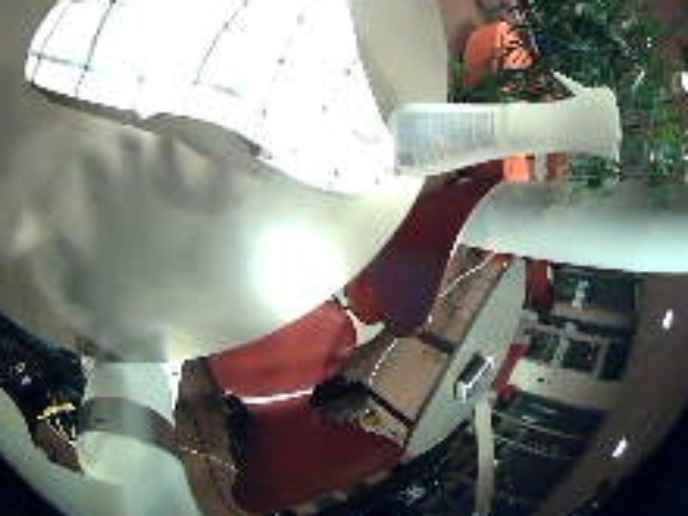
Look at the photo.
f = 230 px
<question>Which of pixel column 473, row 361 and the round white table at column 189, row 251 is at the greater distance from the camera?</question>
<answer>pixel column 473, row 361</answer>
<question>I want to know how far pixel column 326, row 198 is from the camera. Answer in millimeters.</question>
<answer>267 millimeters</answer>
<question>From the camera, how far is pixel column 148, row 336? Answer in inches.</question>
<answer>7.7 inches</answer>
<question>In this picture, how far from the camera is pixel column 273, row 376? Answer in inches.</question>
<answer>32.5 inches</answer>
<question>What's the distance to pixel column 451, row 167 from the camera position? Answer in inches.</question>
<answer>10.2 inches</answer>
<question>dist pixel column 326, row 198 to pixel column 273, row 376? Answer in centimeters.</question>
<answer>78.3 centimeters</answer>
